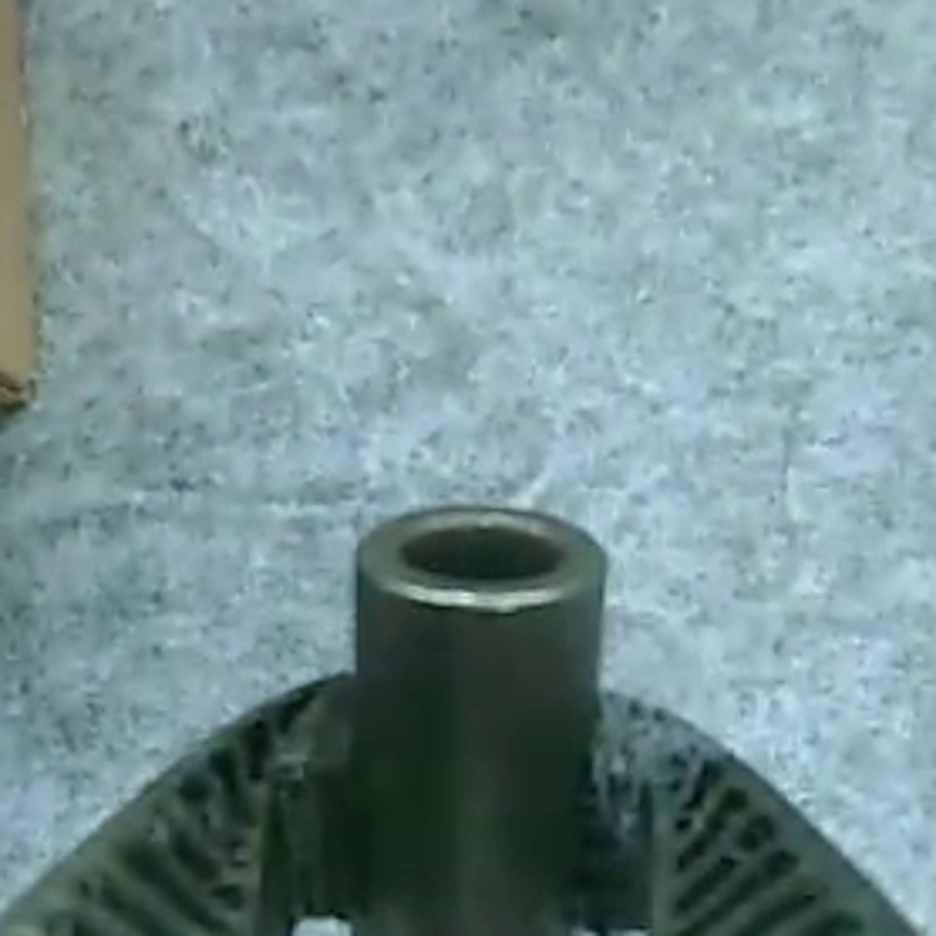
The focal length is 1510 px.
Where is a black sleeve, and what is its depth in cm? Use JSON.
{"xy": [476, 708], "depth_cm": 10.4}
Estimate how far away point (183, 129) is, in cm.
20.4
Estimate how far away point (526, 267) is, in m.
0.194
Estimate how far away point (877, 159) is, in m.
0.193
